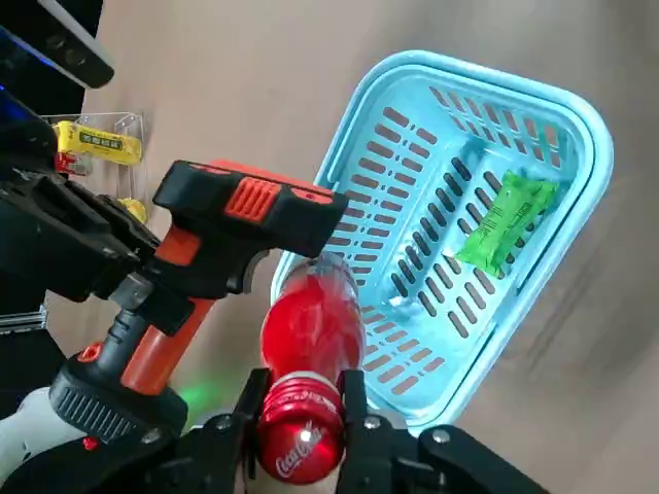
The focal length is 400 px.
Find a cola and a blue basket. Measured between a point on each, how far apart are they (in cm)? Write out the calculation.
Cola: at (311, 324), depth ≈ 16.6 cm
Blue basket: at (577, 114), depth ≈ 28.5 cm
Offset in the image plane ≈ 22.6 cm
Depth offset = 28.5 - 16.6 = 11.9 cm
Straight-line distance = sqrt(offset in the image plane^2 + depth offset^2) = sqrt(22.6^2 + 11.9^2) = 25.5 cm
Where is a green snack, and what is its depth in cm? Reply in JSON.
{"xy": [505, 220], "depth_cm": 44.0}
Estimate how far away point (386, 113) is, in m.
0.411
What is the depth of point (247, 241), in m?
0.235
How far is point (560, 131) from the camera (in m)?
0.317
